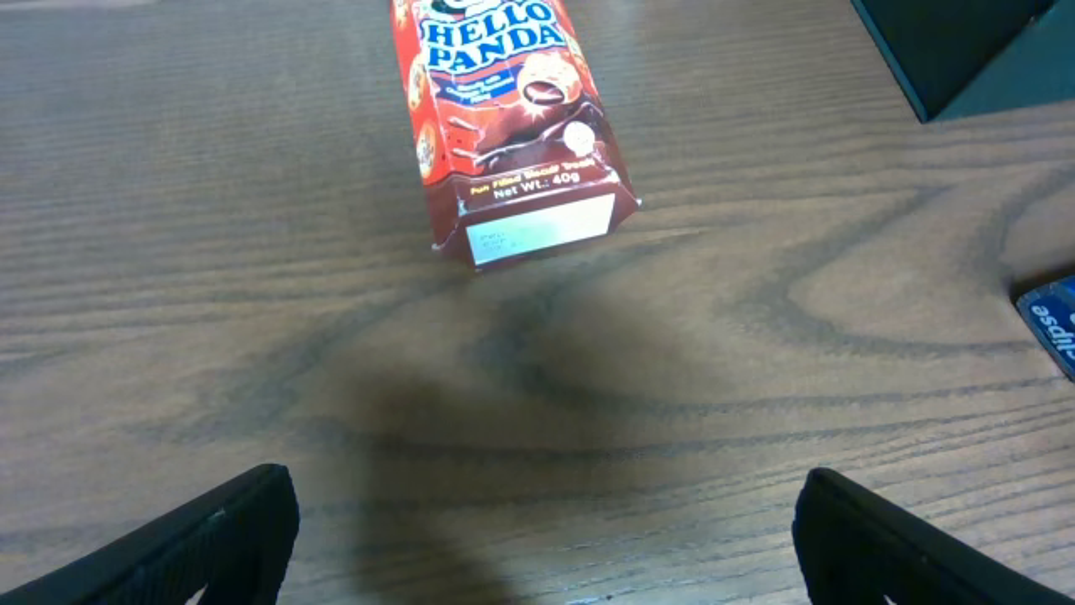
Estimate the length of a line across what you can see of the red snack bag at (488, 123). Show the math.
Physical size ≈ 7.1 cm
Opposite edges: (415, 138), (599, 102)
Size in pixels = √((599 − 415)² + (138 − 102)²) = 187 px
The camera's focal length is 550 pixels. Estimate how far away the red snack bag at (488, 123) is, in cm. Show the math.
Depth = focal length × physical size ÷ size in pixels = 550 × 7.1 ÷ 187 = 20.9 cm
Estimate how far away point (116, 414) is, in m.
0.197
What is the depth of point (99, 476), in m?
0.190
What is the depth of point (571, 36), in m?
0.218
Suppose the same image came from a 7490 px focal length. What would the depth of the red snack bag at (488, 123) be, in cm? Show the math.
Depth = focal length × physical size ÷ size in pixels = 7490 × 7.1 ÷ 187 = 284.4 cm
